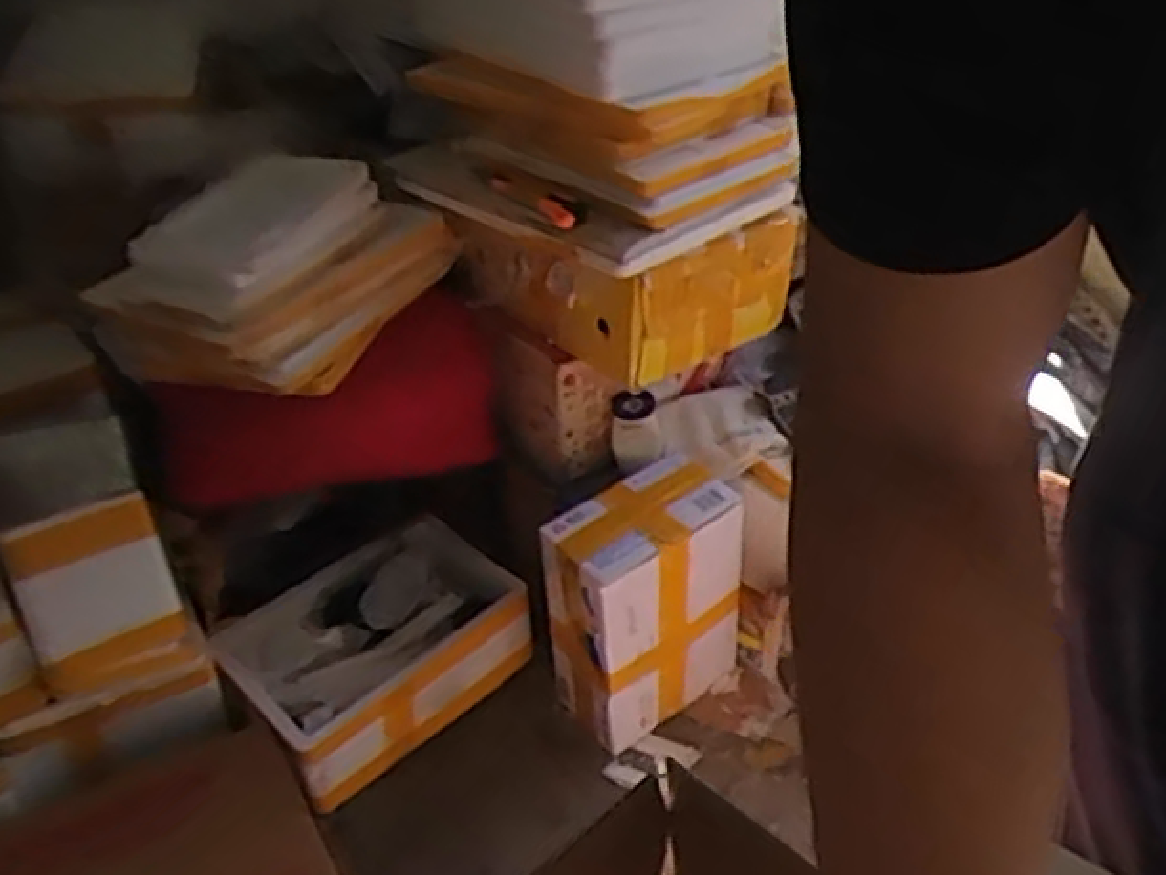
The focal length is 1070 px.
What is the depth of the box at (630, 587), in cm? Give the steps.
Edge pixels: (641, 469), (641, 739)
Real size ≈ 31.6 cm
Size in the image = 739 - 469 = 270 px
Distance from the camera = focal length * real size / size in the image = 1070 * 31.6 / 270 = 125.2 cm
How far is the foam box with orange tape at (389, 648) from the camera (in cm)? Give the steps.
Edge pixels: (276, 733), (512, 574)
Real size ≈ 35.6 cm
Size in the image = sqrt((512 - 276)^2 + (733 - 574)^2) = 285 px
Distance from the camera = focal length * real size / size in the image = 1070 * 35.6 / 285 = 133.7 cm
